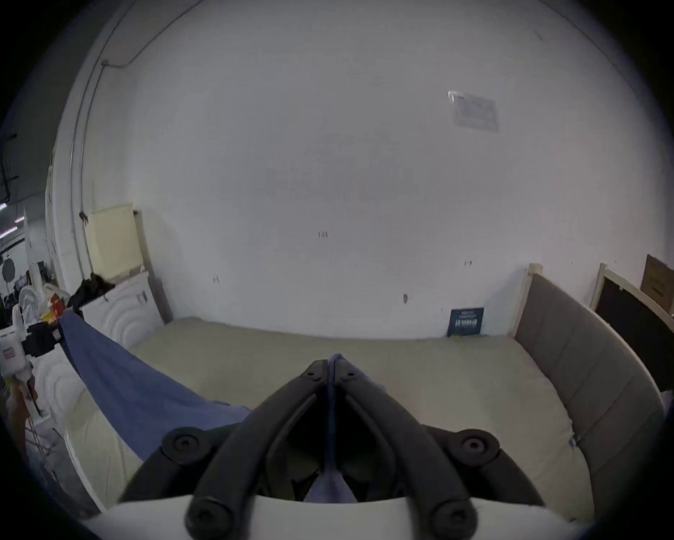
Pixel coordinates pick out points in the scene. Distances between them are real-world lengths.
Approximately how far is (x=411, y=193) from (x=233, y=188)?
760 mm

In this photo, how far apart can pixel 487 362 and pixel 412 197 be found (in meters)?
0.697

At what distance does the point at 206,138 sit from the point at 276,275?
0.788 metres

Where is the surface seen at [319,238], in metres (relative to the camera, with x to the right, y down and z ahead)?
(-0.071, -0.127, 0.812)

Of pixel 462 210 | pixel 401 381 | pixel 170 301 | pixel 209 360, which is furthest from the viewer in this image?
pixel 170 301

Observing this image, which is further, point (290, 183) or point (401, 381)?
point (290, 183)

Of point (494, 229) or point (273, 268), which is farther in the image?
point (273, 268)

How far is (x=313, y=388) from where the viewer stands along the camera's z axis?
0.266 feet

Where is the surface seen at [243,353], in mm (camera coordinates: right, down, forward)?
(-420, 373, 811)

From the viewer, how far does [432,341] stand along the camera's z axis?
799 millimetres

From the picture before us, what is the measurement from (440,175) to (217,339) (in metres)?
1.255

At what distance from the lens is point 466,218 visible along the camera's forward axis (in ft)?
2.220

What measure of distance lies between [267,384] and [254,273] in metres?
0.508

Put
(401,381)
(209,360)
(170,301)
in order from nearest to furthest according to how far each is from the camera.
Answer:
(401,381), (209,360), (170,301)

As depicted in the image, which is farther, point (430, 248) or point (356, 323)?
point (356, 323)

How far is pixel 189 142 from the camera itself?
75.4 cm

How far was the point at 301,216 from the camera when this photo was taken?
2.613ft

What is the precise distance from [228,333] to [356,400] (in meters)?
1.103

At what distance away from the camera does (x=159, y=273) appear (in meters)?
1.090

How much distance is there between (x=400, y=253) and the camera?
771 millimetres

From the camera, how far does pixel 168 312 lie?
1.195 metres

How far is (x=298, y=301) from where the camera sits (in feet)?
3.020

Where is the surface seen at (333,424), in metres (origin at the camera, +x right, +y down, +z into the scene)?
(-0.001, 0.074, 0.080)
